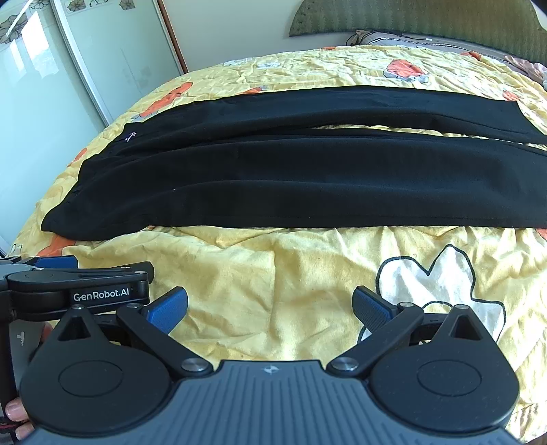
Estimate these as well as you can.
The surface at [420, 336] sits 0.08 metres from the camera.
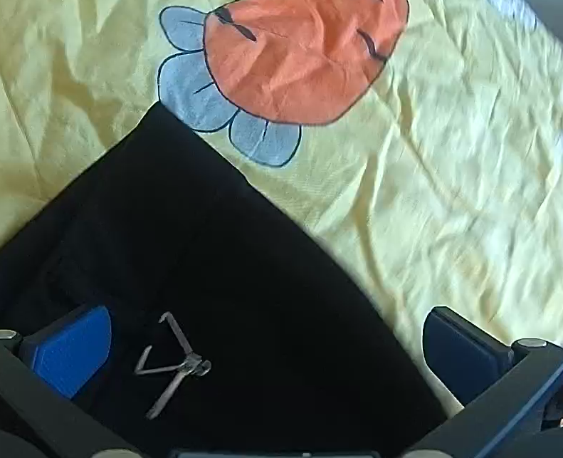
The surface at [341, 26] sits 0.31 metres from the camera.
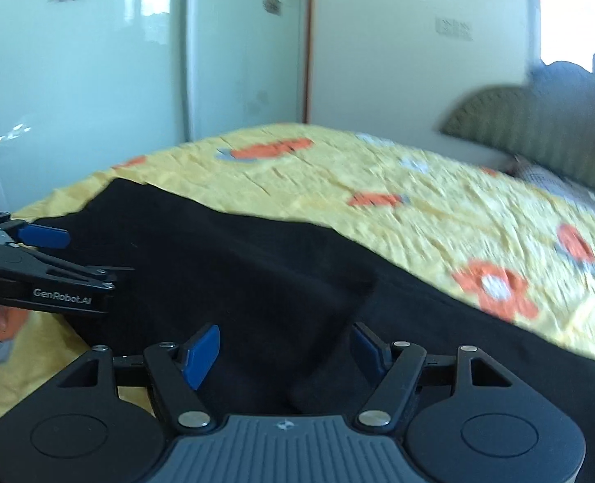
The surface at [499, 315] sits 0.22 metres from the camera.
